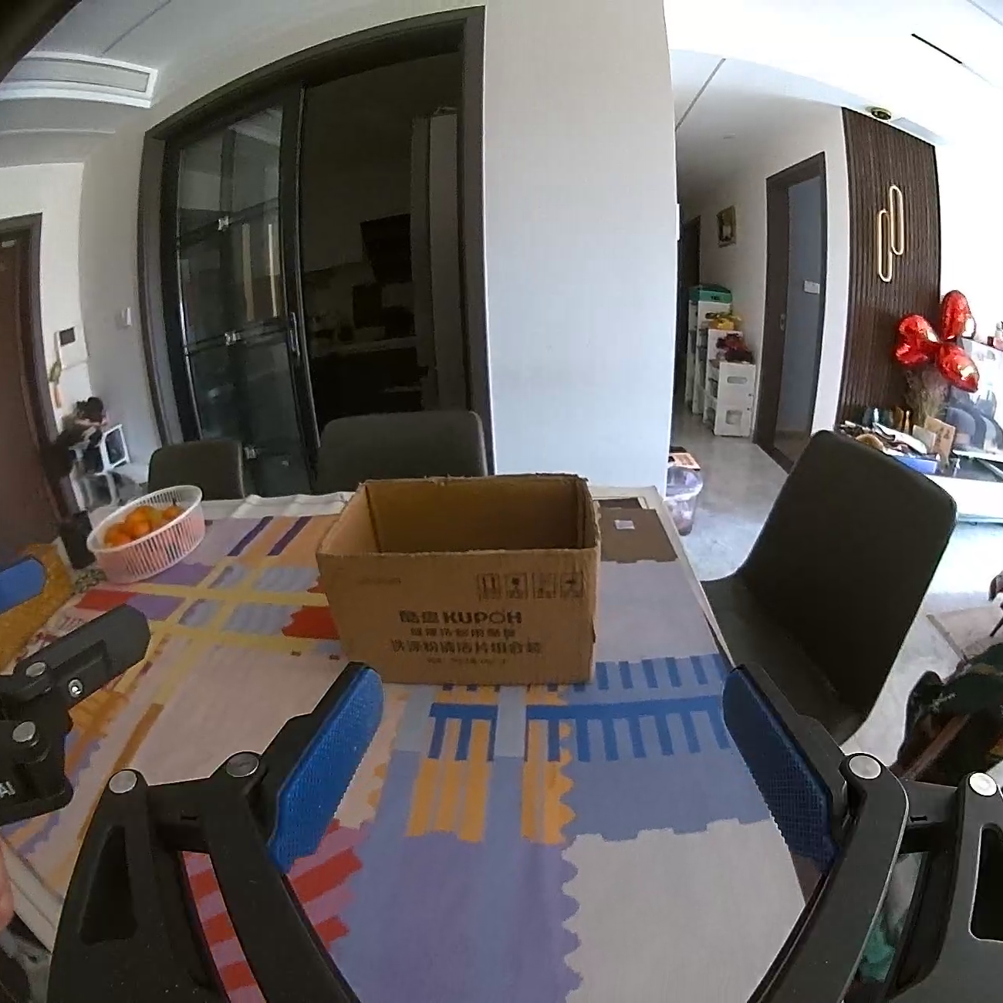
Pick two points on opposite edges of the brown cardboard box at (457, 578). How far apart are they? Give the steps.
True span ~ 20.3 cm
Edges: (457, 478), (457, 683)
Span in pixels = 683 - 478 = 205 px
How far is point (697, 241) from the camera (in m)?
4.20
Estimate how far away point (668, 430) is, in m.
1.54
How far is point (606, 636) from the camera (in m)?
0.49
